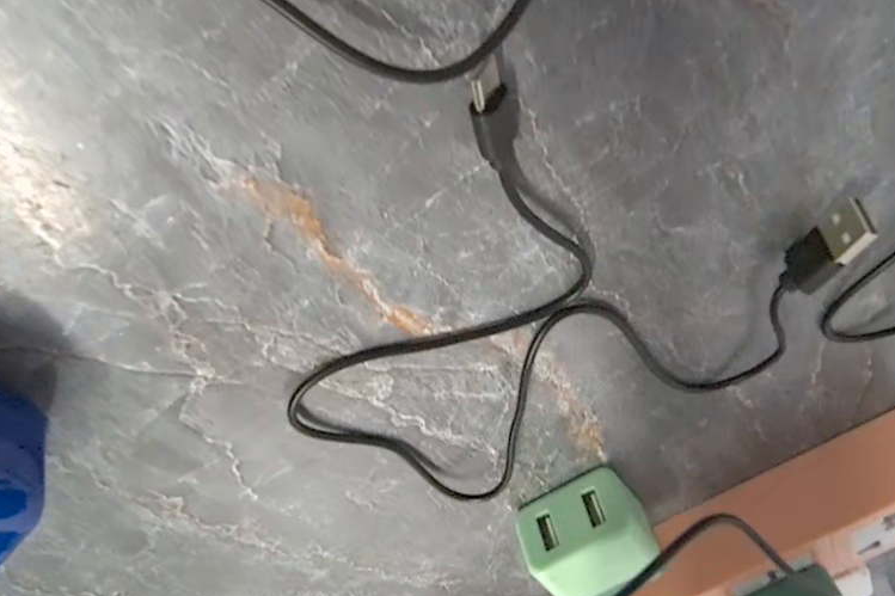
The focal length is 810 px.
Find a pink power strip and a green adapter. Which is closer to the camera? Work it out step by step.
Pink power strip: at (822, 502), depth ≈ 31.4 cm
Green adapter: at (586, 532), depth ≈ 27.6 cm
Compare the depths: 27.6 < 31.4
Answer: green adapter
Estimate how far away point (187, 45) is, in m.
0.144
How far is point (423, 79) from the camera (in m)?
0.154
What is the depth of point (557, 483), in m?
0.290
